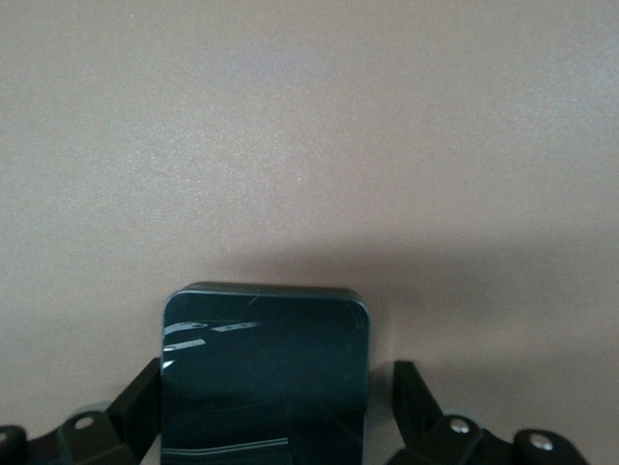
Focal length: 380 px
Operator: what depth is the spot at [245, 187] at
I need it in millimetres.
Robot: The depth is 144 millimetres.
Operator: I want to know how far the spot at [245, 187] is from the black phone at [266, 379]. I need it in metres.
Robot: My estimate is 0.071 metres.
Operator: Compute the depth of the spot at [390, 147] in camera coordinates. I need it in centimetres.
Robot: About 14.3 centimetres.
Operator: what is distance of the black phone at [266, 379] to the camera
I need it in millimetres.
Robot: Around 131 millimetres.
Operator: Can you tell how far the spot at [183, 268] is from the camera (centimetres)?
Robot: Estimated at 14.6 centimetres.
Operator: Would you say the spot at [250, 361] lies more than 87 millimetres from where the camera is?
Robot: yes
